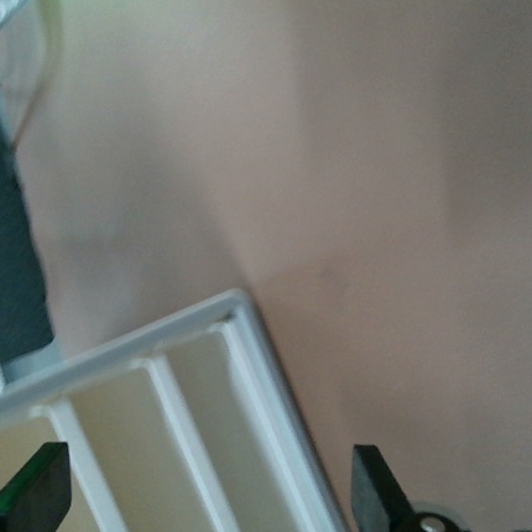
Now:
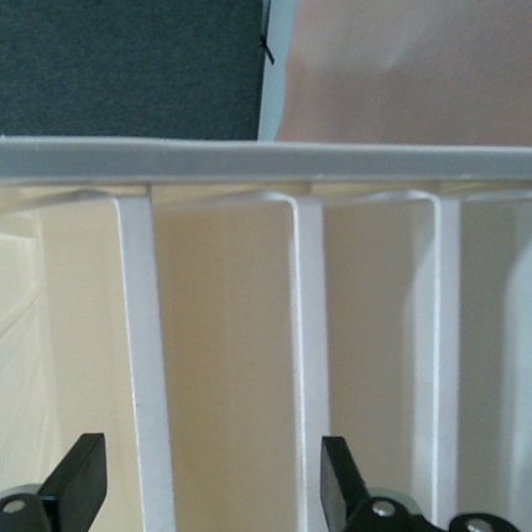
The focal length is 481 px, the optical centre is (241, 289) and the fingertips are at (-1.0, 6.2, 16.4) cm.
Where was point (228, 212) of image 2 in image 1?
[6, 429]
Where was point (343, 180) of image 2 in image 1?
[77, 380]
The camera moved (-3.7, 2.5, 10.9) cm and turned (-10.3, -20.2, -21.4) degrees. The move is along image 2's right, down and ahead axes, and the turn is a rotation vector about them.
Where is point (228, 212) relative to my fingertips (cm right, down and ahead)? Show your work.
Same point in image 1: (6, 429)
Lens distortion: small
Without the rotation = (6, 429) rotated by (10.3, 20.2, 21.4) degrees = (177, 277)
Disparity in y = 277 - 212 = 65 px
Pixels from centre = 277 - 289 = -12 px
Depth = (focal length × move down - pixels from centre × move ahead) / disparity = (481 × 2.5 - (-12) × 10.9) / 65 = (1202.5 - (-130.8)) / 65 = 1333.3 / 65 = 20.5 cm
Right of the camera = (x - centre x) × depth / focal length = (228 - 241) × 20.5 / 481 = -0.6 cm
Down from the camera = (y - centre y) × depth / focal length = (212 - 289) × 20.5 / 481 = -3.3 cm
Offset = (right, down, depth) - fingertips = (-0.6, -3.3, 20.5) - (-1.0, 6.2, 16.4) = (0.4, -9.5, 4.1) cm
Would the fingertips close on that exact spot? no
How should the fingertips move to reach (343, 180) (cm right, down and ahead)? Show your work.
Same point in image 1: (77, 380)
Lens distortion: small
Without the rotation = (77, 380) rotated by (10.3, 20.2, 21.4) degrees = (245, 260)
Disparity in x = 245 - 343 = -98 px
Pixels from centre = 245 - 241 = 4 px
Depth = (focal length × move right - pixels from centre × move ahead) / disparity = (481 × (-3.7) - 4 × 10.9) / (-98) = (-1779.7 - 43.6) / (-98) = -1823.3 / (-98) = 18.6 cm
Right of the camera = (x - centre x) × depth / focal length = (343 - 241) × 18.6 / 481 = 3.9 cm
Down from the camera = (y - centre y) × depth / focal length = (180 - 289) × 18.6 / 481 = -4.2 cm
Offset = (right, down, depth) - fingertips = (3.9, -4.2, 18.6) - (-1.0, 6.2, 16.4) = (4.9, -10.4, 2.2) cm
Would the fingertips close on that exact spot? no
